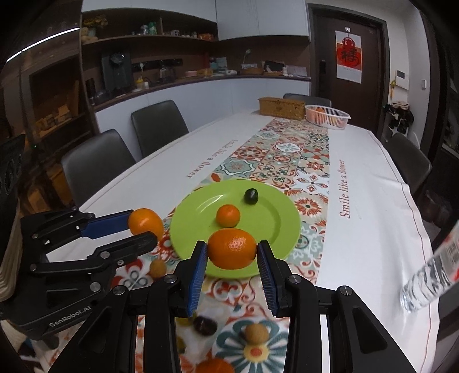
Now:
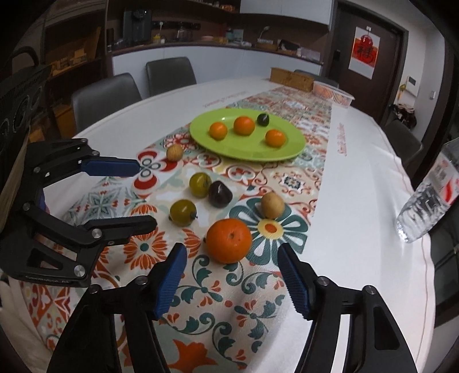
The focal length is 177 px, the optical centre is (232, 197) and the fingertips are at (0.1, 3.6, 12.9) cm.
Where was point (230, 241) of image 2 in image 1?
out of view
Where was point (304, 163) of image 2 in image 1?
[299, 255]
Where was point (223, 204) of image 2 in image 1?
[209, 335]
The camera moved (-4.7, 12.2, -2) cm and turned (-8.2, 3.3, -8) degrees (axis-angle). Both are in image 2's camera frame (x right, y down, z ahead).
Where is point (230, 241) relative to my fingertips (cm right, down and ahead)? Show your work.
In image 1: out of view, so can't triangulate
Depth by eye ≈ 14.1 cm
Right of the camera = (x − centre x) × depth ÷ focal length = (230 − 232) × 14.1 ÷ 177 = -0.2 cm
Down from the camera = (y − centre y) × depth ÷ focal length = (241 − 197) × 14.1 ÷ 177 = 3.5 cm
Offset = (right, down, depth) − fingertips = (-0.2, 3.5, 14.1) − (0.1, 3.6, 12.9) = (-0.3, -0.1, 1.2) cm
Between the fingers? maybe
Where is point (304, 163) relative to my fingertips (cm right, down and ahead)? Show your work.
In image 1: (299, 255)
Lens distortion: too large to triangulate
Depth by eye ≈ 28.2 cm
Right of the camera ≈ 12.4 cm
Down from the camera ≈ -5.8 cm
Offset = (right, down, depth) − fingertips = (12.4, -5.8, 28.2) − (0.1, 3.6, 12.9) = (12.3, -9.4, 15.3) cm
Between the fingers? no
